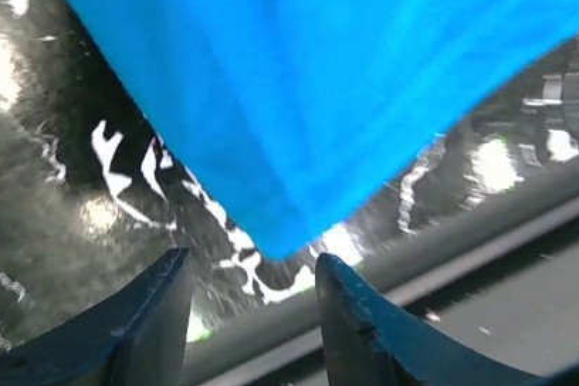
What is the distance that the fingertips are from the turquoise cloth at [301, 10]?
6.7 centimetres in a straight line.
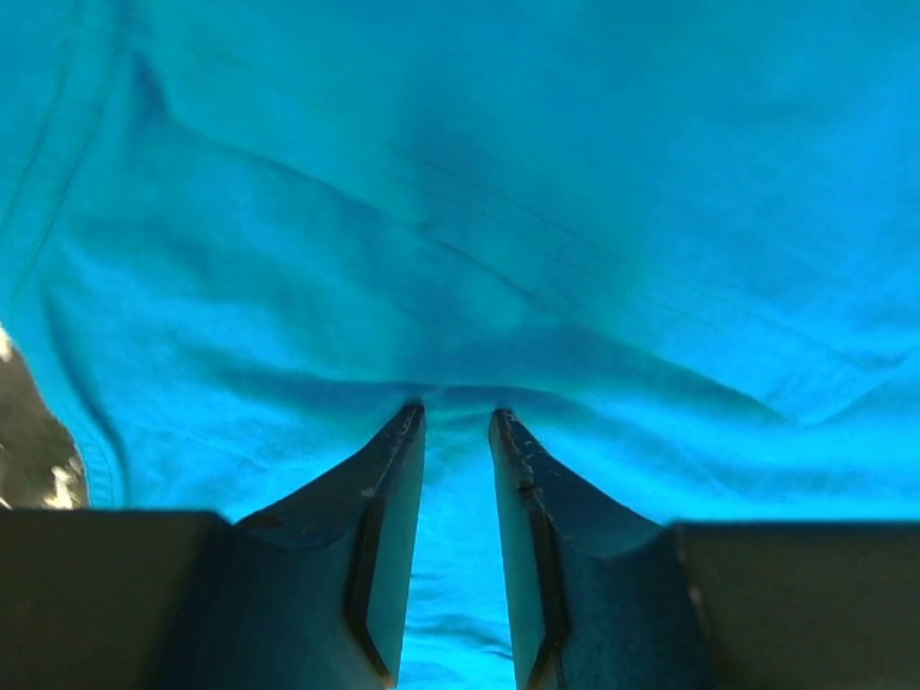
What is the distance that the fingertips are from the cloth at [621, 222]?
6.6 centimetres in a straight line.
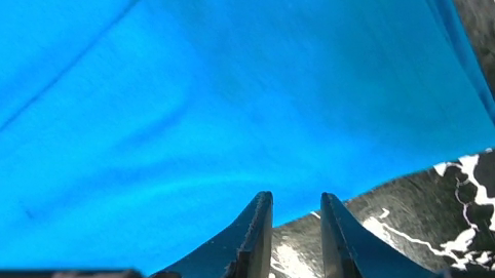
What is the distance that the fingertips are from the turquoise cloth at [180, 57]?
7.7 centimetres in a straight line.
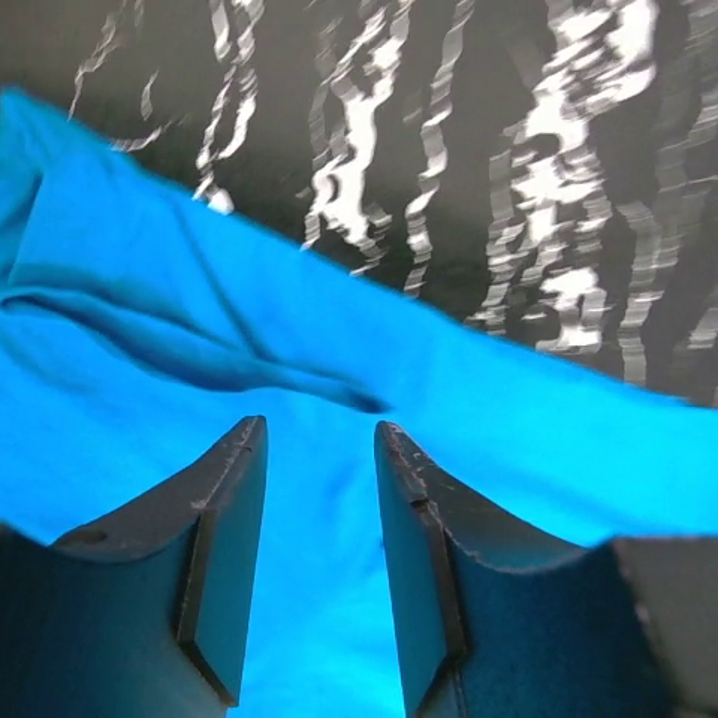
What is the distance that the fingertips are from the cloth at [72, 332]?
12.6 centimetres in a straight line.
